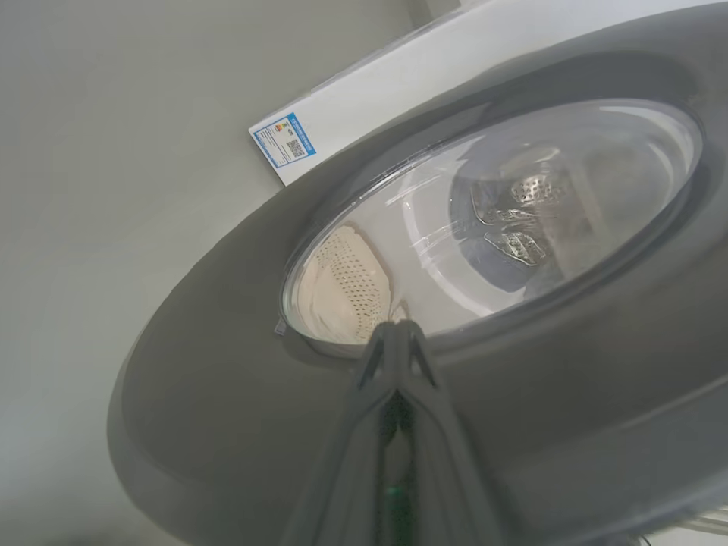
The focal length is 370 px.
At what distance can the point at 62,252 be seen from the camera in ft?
1.530

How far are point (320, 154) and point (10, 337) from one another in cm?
44.8

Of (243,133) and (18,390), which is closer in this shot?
(18,390)

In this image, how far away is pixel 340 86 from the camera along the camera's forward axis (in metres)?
0.514

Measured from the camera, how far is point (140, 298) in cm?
52.0

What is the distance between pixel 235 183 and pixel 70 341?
31.0 cm

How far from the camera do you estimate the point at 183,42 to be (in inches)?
22.92

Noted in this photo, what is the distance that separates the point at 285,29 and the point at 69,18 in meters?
0.345

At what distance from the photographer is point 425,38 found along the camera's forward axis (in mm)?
414

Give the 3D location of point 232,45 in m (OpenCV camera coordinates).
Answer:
(-0.224, -0.388, 0.642)

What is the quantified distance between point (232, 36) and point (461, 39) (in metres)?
0.441

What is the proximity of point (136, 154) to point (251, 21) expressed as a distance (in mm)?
337

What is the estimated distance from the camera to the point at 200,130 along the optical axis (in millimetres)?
594

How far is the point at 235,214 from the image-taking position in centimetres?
62.8

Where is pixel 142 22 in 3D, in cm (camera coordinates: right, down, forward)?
(-31.8, -35.9, 54.2)

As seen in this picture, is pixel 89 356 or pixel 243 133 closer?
pixel 89 356

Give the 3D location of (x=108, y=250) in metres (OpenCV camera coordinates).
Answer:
(-0.321, -0.029, 0.499)

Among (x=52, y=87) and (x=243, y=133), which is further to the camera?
(x=243, y=133)

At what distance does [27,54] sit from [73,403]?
41.3 centimetres

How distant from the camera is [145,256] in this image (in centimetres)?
52.9

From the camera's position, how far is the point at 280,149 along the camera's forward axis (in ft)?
2.167
